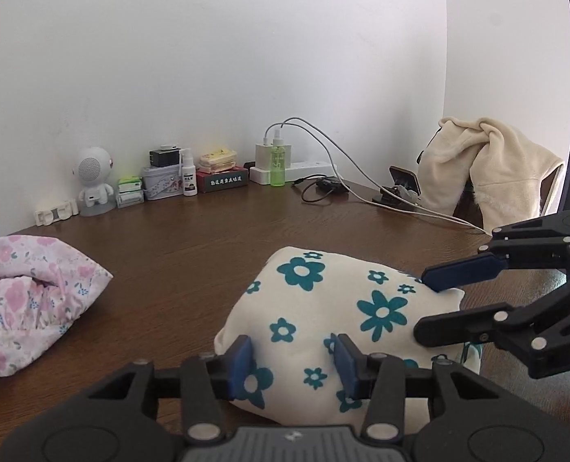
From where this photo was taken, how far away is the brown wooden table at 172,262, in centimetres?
33.9 centimetres

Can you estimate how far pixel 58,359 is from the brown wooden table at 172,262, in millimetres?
178 millimetres

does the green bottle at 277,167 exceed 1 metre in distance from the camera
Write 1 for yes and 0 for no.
0

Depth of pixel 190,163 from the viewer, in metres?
0.582 metres

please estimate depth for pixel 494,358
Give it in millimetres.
196 millimetres

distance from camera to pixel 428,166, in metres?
0.870 metres

